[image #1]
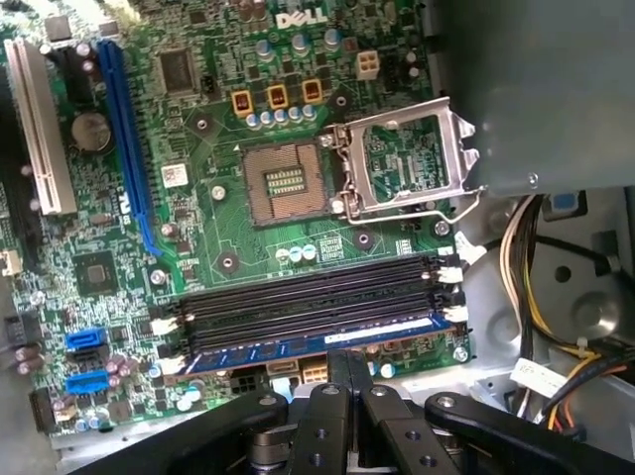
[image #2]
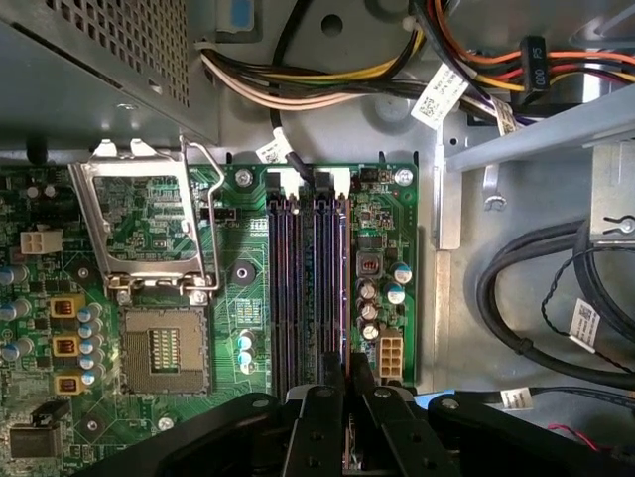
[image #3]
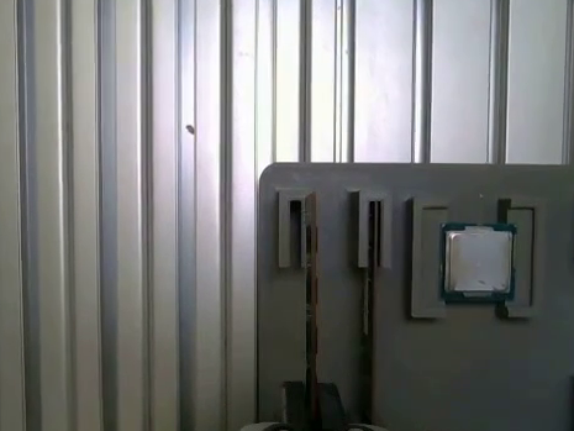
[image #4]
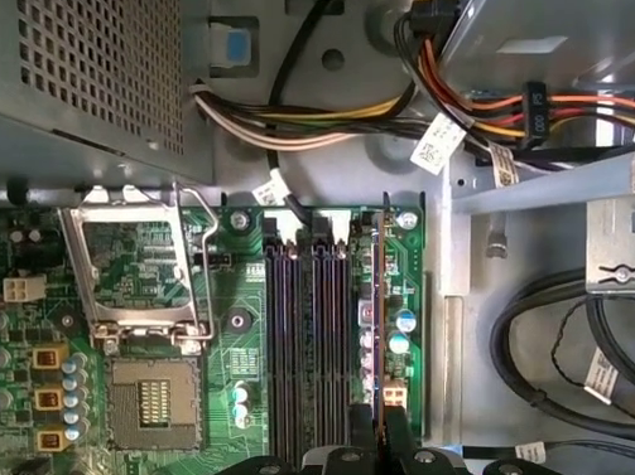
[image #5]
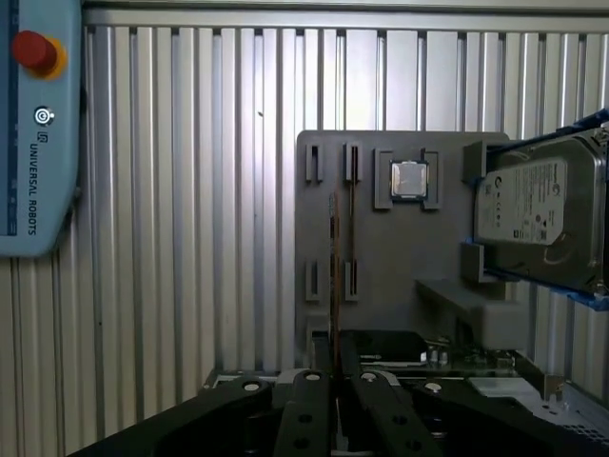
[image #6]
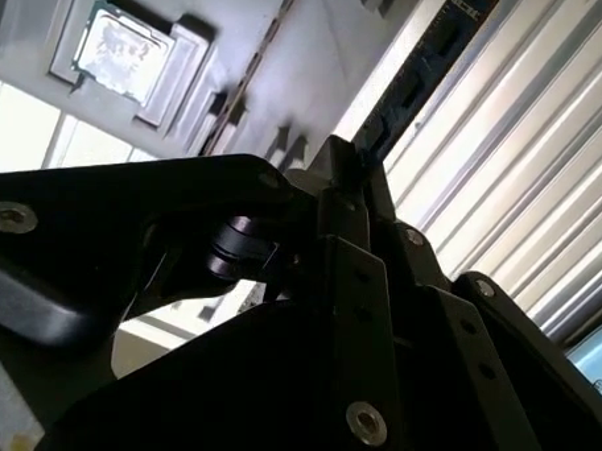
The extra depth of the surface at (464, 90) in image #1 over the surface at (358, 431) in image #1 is 79mm.
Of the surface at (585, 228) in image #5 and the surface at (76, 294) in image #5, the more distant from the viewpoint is the surface at (76, 294) in image #5.
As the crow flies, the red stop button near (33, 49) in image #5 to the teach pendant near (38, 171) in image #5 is 97mm.
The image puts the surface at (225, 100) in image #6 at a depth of 253mm.
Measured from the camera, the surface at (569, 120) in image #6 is 260mm away.
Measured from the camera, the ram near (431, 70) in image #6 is 124mm away.
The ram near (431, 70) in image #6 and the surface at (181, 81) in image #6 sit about 150mm from each other.
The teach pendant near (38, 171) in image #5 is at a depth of 322mm.
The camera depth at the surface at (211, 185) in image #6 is 100mm.
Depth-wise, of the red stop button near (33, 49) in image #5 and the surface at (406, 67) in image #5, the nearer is the red stop button near (33, 49) in image #5.
